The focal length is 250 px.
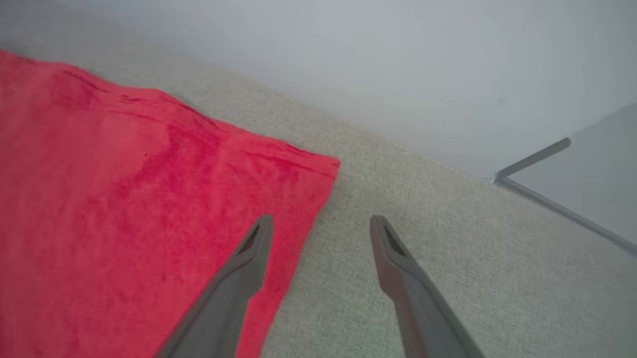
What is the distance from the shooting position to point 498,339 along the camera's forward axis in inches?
6.94

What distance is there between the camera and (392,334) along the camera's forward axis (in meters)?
0.17

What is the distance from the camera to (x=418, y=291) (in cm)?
7.5

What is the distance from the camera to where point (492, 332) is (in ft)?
0.58
